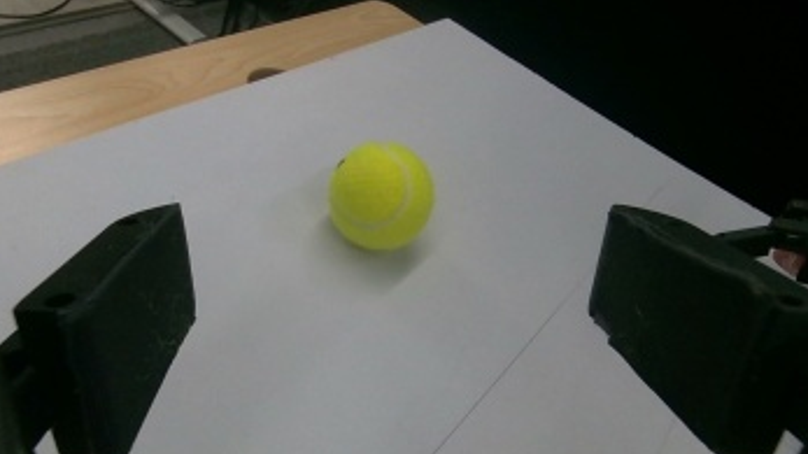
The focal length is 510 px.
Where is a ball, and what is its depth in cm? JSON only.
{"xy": [383, 196], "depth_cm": 28.6}
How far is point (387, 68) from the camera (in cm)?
48.9
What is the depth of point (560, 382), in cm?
30.1
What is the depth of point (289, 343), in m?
0.275
